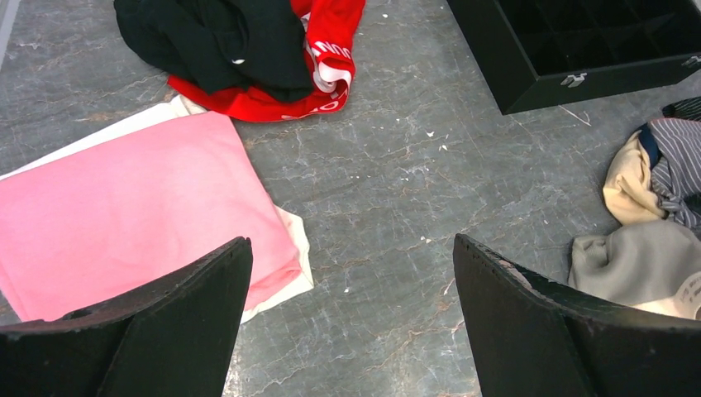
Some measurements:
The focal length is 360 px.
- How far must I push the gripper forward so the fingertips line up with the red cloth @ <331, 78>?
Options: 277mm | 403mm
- 277mm
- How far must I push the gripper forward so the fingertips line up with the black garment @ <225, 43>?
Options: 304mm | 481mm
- 304mm
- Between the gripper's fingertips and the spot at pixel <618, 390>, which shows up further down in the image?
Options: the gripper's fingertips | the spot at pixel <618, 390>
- the spot at pixel <618, 390>
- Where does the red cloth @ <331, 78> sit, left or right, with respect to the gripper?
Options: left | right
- left
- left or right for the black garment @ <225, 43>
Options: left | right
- left
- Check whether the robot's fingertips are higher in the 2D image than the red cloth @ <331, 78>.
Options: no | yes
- no
